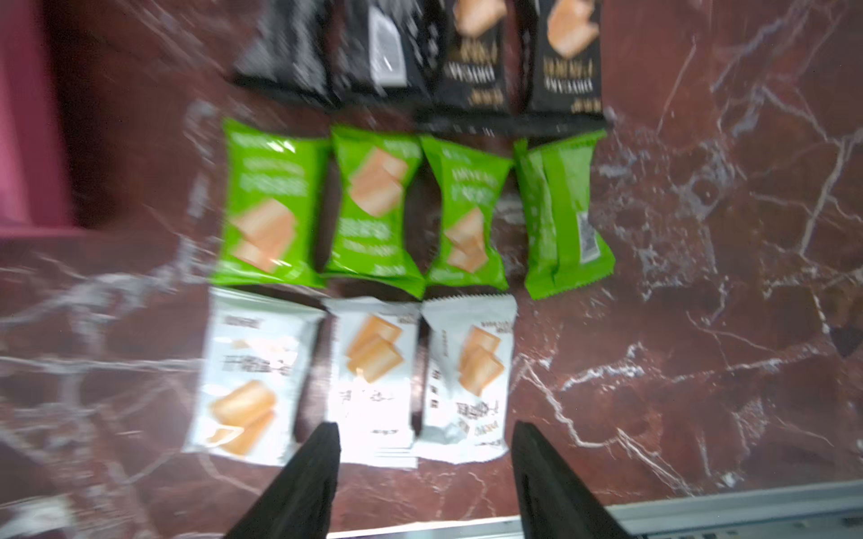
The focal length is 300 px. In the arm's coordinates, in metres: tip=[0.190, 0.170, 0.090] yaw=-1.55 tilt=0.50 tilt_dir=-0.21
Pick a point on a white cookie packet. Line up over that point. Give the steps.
White cookie packet: at (375, 326)
Spot straight below the gripper: (410, 370)
Gap right in the picture ~ -0.019 m
Gap up in the picture ~ 0.022 m
Picture right, in the arm's axes = (cos(yaw), sin(yaw)) = (cos(-1.55), sin(-1.55)) = (0.021, -1.000)
Picture up, in the arm's axes = (-sin(yaw), cos(yaw)) = (1.000, 0.021)
Move = gap right * picture right + gap up * picture up = -0.019 * (0.021, -1.000) + 0.022 * (1.000, 0.021) = (0.022, 0.019) m
Goal = tip + move = (0.190, 0.170) + (0.022, 0.019) = (0.212, 0.189) m
Length of the move = sqrt(0.022**2 + 0.019**2) = 0.029 m
Lined up before the move (within 0.02 m)? 0.029 >= 0.02, so no
